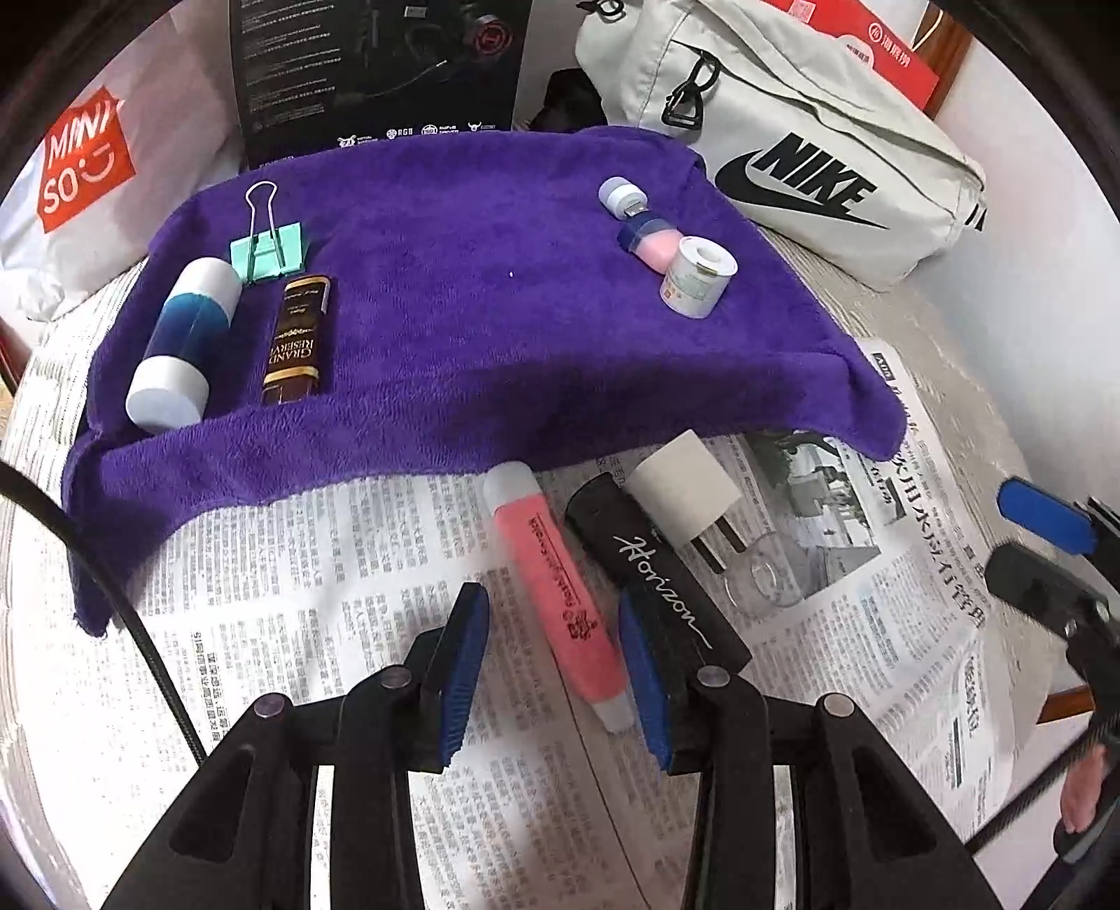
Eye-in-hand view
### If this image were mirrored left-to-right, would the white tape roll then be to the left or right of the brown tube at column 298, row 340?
Left

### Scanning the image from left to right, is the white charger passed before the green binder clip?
No

